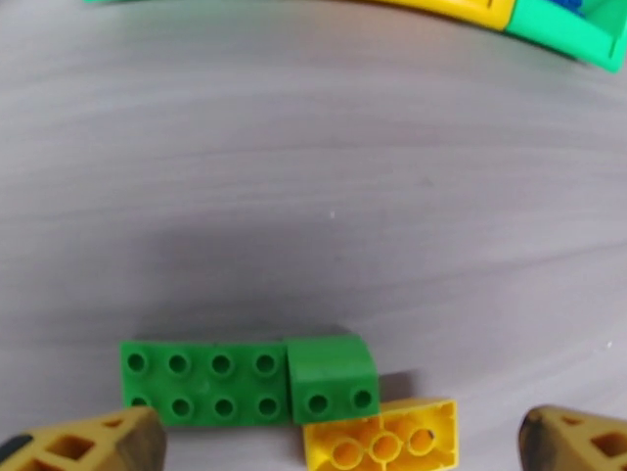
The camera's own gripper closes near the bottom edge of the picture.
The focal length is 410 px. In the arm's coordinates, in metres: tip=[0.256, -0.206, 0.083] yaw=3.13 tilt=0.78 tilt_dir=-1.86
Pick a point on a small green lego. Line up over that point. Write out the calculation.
Small green lego: pixel (333, 379)
Where the gripper would land: (305, 412)
Gap right in the picture: about 0.010 m
Gap up in the picture: about 0.012 m
Picture right, in the arm's axes = (cos(yaw), sin(yaw)) = (cos(3.13), sin(3.13)) = (-1.000, 0.012)
Picture up, in the arm's axes = (-sin(yaw), cos(yaw)) = (-0.012, -1.000)
Move = gap right * picture right + gap up * picture up = 0.010 * (-1.000, 0.012) + 0.012 * (-0.012, -1.000) = (-0.010, -0.012) m
Target = tip + move = (0.256, -0.206) + (-0.010, -0.012) = (0.246, -0.218) m
Length of the move = sqrt((-0.010)^2 + (-0.012)^2) = 0.016 m
Lined up before moving (within 0.02 m)? 0.016 < 0.02, so yes
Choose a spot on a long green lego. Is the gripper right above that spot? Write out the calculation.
Long green lego: pixel (202, 383)
Where the gripper would land: (305, 412)
Gap right in the picture: about -0.035 m
Gap up in the picture: about 0.009 m
Picture right, in the arm's axes = (cos(yaw), sin(yaw)) = (cos(3.13), sin(3.13)) = (-1.000, 0.012)
Picture up, in the arm's axes = (-sin(yaw), cos(yaw)) = (-0.012, -1.000)
Move = gap right * picture right + gap up * picture up = -0.035 * (-1.000, 0.012) + 0.009 * (-0.012, -1.000) = (0.035, -0.009) m
Target = tip + move = (0.256, -0.206) + (0.035, -0.009) = (0.291, -0.215) m
Length of the move = sqrt(0.035^2 + (-0.009)^2) = 0.036 m
Lined up (within 0.02 m)? 0.036 >= 0.02, so no
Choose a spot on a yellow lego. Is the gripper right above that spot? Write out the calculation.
Yellow lego: pixel (380, 446)
Where the gripper would land: (305, 412)
Gap right in the picture: about 0.033 m
Gap up in the picture: about -0.018 m
Picture right, in the arm's axes = (cos(yaw), sin(yaw)) = (cos(3.13), sin(3.13)) = (-1.000, 0.012)
Picture up, in the arm's axes = (-sin(yaw), cos(yaw)) = (-0.012, -1.000)
Move = gap right * picture right + gap up * picture up = 0.033 * (-1.000, 0.012) + (-0.018) * (-0.012, -1.000) = (-0.033, 0.018) m
Target = tip + move = (0.256, -0.206) + (-0.033, 0.018) = (0.223, -0.188) m
Length of the move = sqrt((-0.033)^2 + 0.018^2) = 0.038 m
Lined up (within 0.02 m)? 0.038 >= 0.02, so no
